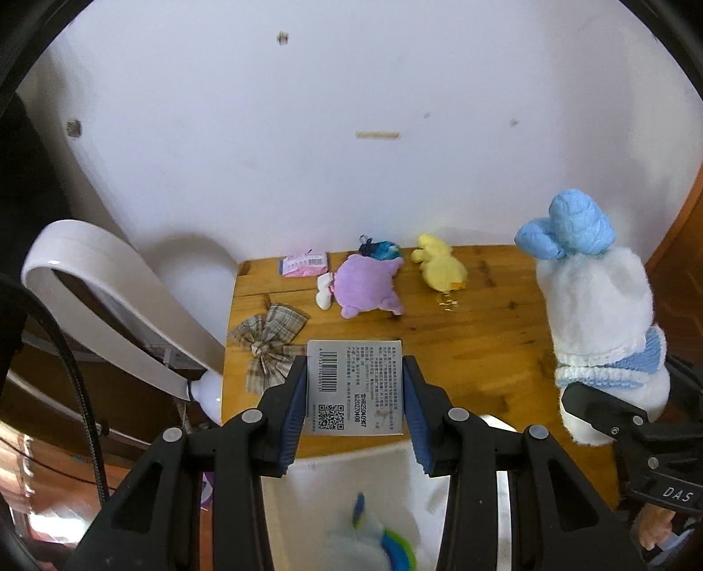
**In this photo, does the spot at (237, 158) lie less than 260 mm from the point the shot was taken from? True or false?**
False

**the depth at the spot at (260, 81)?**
Approximately 278 mm

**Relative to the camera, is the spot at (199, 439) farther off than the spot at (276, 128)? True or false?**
False

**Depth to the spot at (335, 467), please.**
Approximately 299 mm

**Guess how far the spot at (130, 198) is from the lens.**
Approximately 367 mm

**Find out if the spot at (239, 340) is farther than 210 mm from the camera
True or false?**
True

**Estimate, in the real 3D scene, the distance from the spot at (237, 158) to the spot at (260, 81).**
Approximately 129 mm

